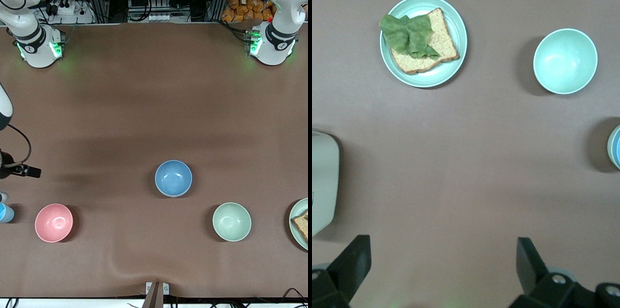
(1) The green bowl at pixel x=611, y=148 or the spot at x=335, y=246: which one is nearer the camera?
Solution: The green bowl at pixel x=611, y=148
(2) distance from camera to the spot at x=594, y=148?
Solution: 61.4 cm
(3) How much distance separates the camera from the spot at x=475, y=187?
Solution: 63.2 cm
